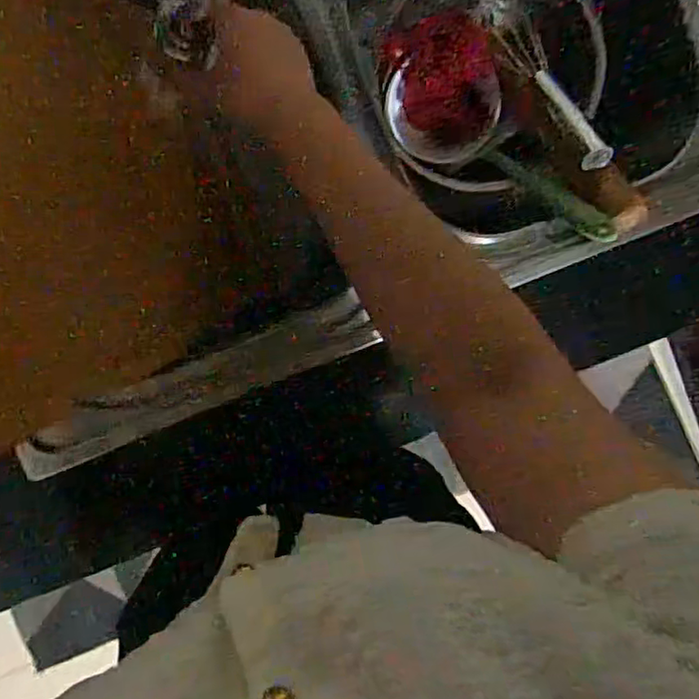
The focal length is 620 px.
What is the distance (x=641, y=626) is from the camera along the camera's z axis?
0.702ft

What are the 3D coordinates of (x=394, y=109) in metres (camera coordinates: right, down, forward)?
(0.043, -0.245, 0.635)

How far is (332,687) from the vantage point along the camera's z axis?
238mm

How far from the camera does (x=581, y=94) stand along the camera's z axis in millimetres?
595

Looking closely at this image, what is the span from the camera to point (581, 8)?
1.903 feet

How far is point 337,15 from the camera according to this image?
1.679 ft

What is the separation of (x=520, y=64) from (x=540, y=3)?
0.055 meters

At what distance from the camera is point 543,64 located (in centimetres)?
60.0

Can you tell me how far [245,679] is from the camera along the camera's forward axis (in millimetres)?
247

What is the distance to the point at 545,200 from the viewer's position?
0.577 metres

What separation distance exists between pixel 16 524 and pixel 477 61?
604 mm

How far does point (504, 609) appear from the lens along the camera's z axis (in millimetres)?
238

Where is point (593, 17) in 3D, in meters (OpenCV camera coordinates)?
(0.216, -0.300, 0.579)

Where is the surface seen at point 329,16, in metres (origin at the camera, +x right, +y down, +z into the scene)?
(-0.018, -0.278, 0.510)
